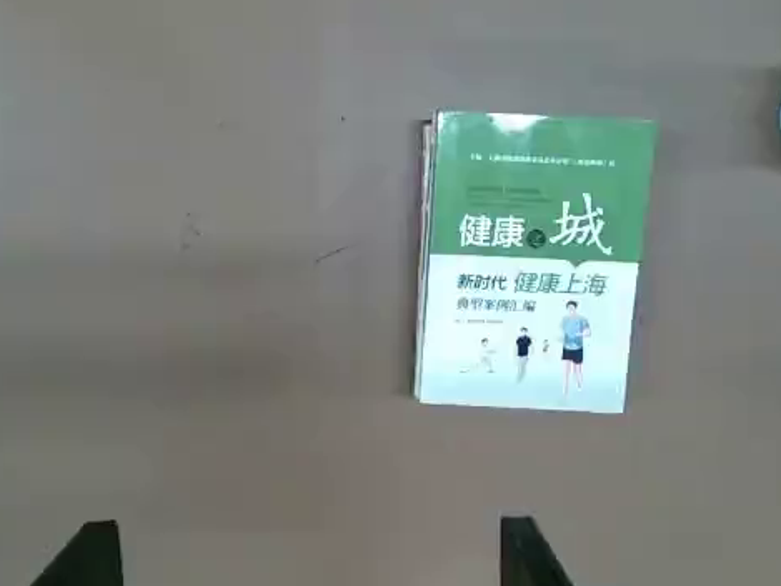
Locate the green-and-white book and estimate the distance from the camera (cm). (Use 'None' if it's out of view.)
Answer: [532, 262], 52.4 cm
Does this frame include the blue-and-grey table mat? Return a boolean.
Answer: false
